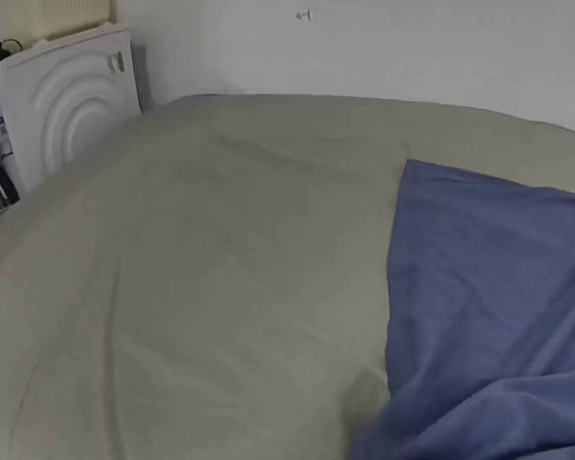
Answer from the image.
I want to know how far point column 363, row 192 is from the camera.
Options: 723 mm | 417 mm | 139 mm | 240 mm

417 mm

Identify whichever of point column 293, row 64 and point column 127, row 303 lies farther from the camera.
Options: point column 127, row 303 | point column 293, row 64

point column 293, row 64

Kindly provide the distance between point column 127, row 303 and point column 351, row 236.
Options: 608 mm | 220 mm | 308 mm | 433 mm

220 mm

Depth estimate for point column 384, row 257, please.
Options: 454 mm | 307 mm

307 mm

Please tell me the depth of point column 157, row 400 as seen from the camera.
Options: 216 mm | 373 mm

216 mm

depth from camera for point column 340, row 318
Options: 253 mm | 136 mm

253 mm

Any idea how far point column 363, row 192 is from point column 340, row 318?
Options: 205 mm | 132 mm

205 mm

